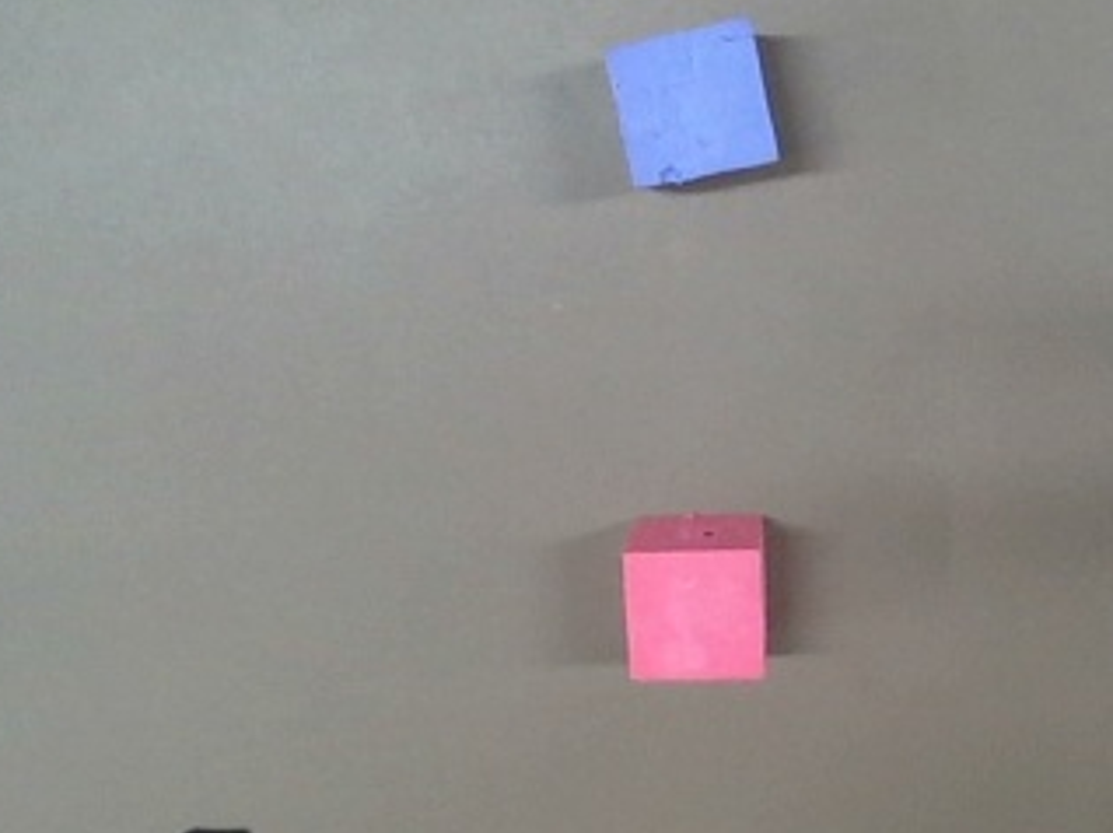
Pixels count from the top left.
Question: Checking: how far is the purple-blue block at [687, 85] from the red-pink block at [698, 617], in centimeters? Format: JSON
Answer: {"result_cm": 22.7}

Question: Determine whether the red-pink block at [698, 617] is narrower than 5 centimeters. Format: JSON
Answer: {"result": false}

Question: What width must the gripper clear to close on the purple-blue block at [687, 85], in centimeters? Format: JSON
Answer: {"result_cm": 5.9}

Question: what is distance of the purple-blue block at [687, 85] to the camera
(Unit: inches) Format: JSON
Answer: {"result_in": 21.8}

